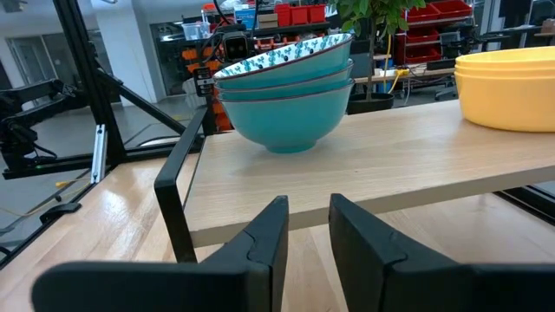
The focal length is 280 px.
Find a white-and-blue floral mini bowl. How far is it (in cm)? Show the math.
Position in the image: (326, 82)
Edges: (223, 99), (349, 72)
Size in the image = sqrt((349 - 223)**2 + (99 - 72)**2) = 129 px
Actual size ~ 10.1 cm
Distance = focal length * actual size / size in the image = 280 * 10.1 / 129 = 21.9 cm
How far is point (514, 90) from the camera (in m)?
0.22
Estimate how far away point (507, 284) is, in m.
0.03
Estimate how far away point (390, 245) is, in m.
0.07
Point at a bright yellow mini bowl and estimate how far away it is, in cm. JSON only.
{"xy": [499, 73], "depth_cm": 22.6}
